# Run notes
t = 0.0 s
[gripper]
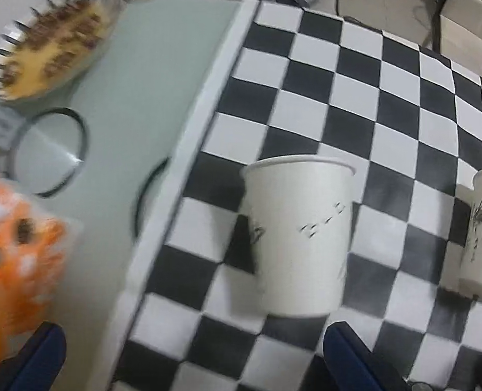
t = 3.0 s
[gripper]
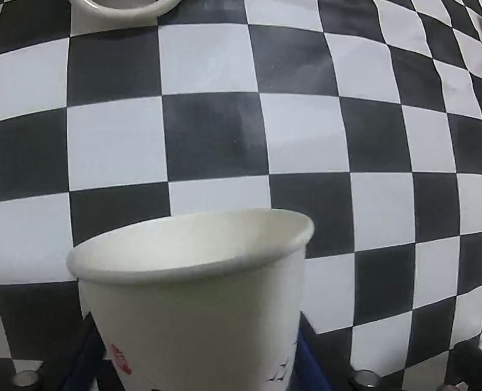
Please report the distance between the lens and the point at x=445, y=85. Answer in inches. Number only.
6.8
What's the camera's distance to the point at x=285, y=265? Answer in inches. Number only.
2.8
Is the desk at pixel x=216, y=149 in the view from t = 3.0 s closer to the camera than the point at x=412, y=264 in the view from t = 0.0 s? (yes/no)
Yes
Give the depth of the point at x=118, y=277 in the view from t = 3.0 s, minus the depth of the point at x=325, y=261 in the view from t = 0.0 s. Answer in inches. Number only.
-5.1
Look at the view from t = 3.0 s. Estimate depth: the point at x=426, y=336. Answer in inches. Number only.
6.3
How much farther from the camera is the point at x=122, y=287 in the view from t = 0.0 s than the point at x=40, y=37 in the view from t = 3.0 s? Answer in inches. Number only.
4.5
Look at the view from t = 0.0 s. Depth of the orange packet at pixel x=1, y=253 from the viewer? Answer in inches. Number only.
7.1
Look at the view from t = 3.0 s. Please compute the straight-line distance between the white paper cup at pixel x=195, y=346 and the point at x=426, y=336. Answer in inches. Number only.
6.7
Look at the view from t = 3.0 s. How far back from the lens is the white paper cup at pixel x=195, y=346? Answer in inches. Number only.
2.5
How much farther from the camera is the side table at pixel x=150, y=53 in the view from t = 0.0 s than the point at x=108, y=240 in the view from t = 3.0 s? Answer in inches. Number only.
7.4
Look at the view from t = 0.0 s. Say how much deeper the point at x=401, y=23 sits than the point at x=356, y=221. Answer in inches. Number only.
39.0
